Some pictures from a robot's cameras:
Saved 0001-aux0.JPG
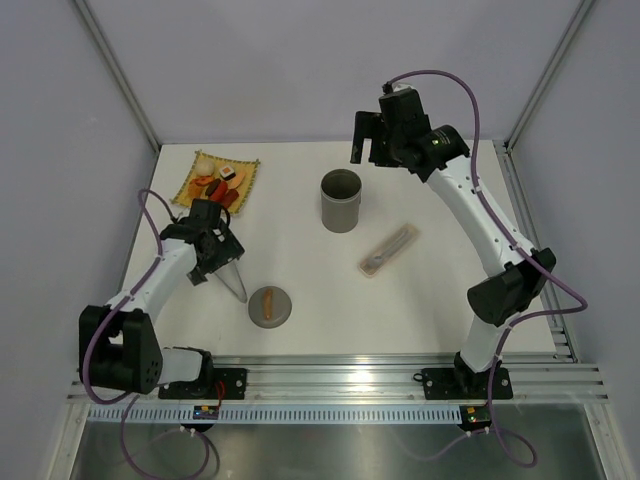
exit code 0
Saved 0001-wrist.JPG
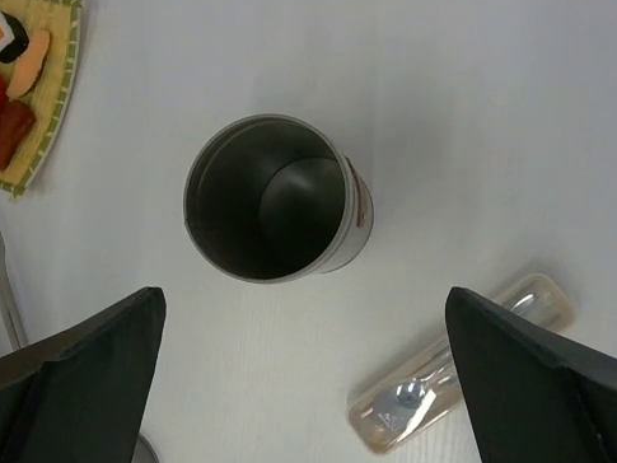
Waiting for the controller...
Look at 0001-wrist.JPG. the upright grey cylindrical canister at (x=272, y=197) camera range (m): 0.460
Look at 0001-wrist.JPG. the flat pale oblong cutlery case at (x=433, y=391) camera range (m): 0.412
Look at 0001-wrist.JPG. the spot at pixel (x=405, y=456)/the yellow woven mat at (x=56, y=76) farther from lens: yellow woven mat at (x=56, y=76)
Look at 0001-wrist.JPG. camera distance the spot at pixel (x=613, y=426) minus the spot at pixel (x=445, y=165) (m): -0.362
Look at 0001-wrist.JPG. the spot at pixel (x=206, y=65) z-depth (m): 0.484
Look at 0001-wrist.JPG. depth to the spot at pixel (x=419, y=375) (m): 0.416
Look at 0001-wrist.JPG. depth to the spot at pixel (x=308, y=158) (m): 0.453
